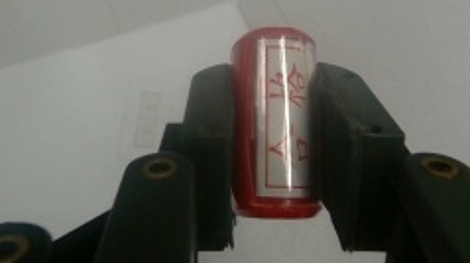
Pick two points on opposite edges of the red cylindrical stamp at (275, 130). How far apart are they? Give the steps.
Physical size ≈ 4.1 cm
Opposite edges: (274, 28), (277, 216)
Size in pixels = √((277 − 274)² + (216 − 28)²) = 188 px
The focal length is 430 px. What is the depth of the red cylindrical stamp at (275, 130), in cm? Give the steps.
Depth = focal length × physical size ÷ size in pixels = 430 × 4.1 ÷ 188 = 9.4 cm
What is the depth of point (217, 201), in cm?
7.6
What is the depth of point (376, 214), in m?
0.075
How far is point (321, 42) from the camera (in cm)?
24.3
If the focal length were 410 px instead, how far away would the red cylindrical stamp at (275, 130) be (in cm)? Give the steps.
Depth = focal length × physical size ÷ size in pixels = 410 × 4.1 ÷ 188 = 8.9 cm
